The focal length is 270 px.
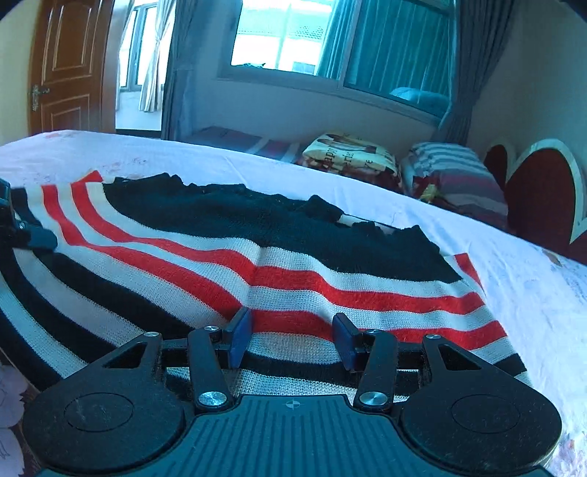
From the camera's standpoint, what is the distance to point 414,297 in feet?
0.620

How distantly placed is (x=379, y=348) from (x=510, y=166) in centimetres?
183.8

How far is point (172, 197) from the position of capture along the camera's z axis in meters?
0.263

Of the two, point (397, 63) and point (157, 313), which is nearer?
point (157, 313)

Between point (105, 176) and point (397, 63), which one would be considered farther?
point (397, 63)

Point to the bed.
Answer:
(532, 294)

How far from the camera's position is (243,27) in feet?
4.950

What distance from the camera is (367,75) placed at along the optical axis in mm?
1655

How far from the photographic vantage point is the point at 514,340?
0.194 m

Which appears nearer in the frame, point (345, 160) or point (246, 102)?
point (345, 160)

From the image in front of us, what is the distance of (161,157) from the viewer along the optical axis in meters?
0.400

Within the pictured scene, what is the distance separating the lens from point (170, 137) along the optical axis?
1.659 meters

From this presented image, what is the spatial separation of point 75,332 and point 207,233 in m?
0.124

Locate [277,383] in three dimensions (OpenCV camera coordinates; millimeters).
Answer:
(-7, 58, 112)

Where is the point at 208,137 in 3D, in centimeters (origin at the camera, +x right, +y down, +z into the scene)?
(-52.1, -71.1, 151.1)

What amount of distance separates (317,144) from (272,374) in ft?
4.442

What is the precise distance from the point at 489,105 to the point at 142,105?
3904mm

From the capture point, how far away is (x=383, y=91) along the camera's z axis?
1734 mm
